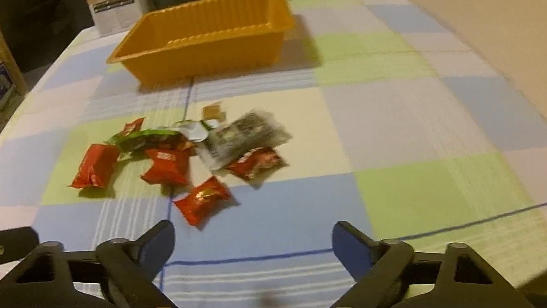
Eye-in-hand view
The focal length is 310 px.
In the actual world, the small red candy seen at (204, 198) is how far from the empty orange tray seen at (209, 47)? Approximately 22.6 cm.
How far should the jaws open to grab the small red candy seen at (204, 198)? Approximately 3.0 cm.
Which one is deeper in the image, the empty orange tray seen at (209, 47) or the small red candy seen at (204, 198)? The empty orange tray.
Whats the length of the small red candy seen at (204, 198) Approximately 4.7 cm.
